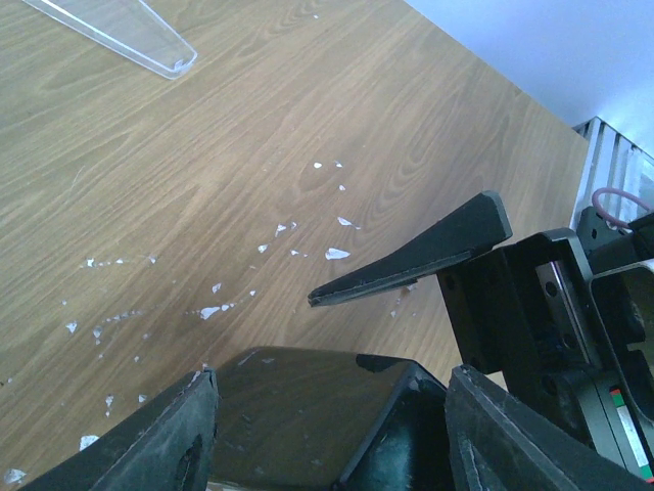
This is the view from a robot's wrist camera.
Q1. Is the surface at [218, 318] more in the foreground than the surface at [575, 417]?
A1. No.

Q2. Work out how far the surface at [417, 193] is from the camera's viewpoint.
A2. Roughly 40.6 cm.

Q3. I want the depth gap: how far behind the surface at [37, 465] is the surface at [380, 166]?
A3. Roughly 18.9 cm.

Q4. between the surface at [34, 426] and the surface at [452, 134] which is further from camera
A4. The surface at [452, 134].

